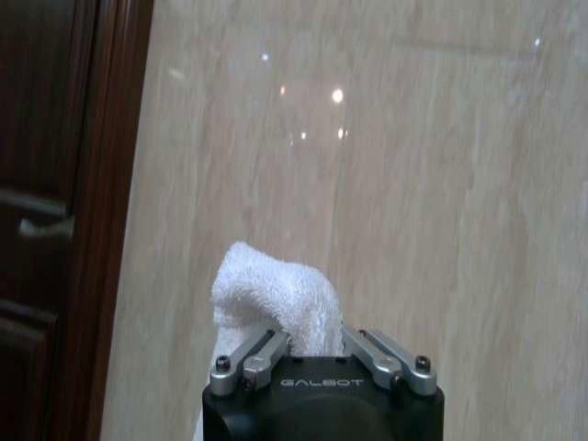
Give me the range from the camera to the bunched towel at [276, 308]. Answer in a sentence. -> The bunched towel at [276, 308] is at a depth of 17.7 centimeters.
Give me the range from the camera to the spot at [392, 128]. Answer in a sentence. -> The spot at [392, 128] is at a depth of 31.9 centimeters.
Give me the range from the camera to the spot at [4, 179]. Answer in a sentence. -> The spot at [4, 179] is at a depth of 49.7 centimeters.
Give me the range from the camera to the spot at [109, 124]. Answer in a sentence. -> The spot at [109, 124] is at a depth of 35.1 centimeters.
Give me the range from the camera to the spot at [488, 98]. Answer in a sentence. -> The spot at [488, 98] is at a depth of 30.4 centimeters.
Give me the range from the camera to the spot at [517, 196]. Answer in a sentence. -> The spot at [517, 196] is at a depth of 29.8 centimeters.
